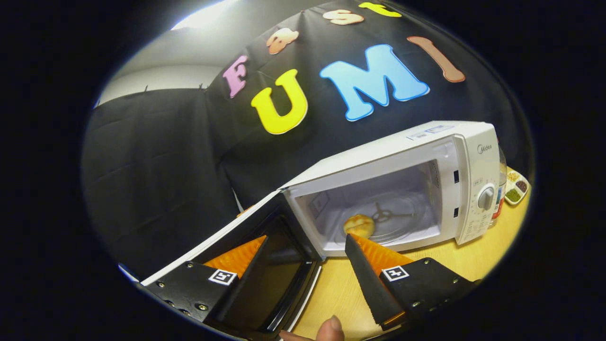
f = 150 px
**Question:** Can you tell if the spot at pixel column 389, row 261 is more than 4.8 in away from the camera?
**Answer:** Nope.

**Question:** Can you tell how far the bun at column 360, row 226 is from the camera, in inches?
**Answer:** 11.1 in.

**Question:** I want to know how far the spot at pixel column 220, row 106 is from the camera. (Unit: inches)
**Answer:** 33.2 in.

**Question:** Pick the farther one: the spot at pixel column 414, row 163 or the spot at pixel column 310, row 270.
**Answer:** The spot at pixel column 310, row 270.

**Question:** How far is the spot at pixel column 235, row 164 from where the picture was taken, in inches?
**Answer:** 34.9 in.

